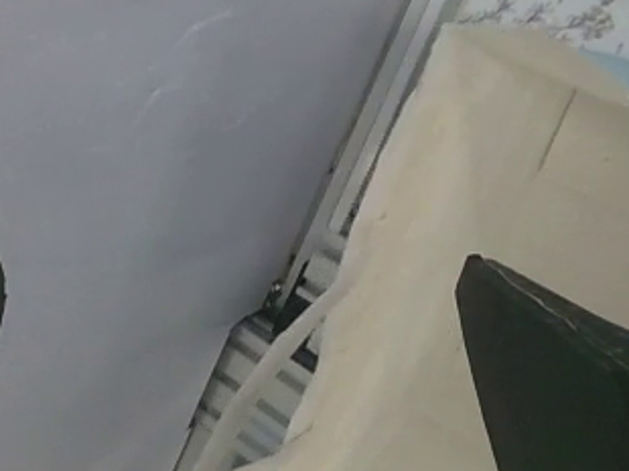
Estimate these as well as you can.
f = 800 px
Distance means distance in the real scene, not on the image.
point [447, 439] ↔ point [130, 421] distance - 19.0 cm
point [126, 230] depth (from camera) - 36.3 cm
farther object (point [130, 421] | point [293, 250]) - point [293, 250]
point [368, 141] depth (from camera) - 52.8 cm
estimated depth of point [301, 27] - 40.6 cm
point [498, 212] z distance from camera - 46.0 cm
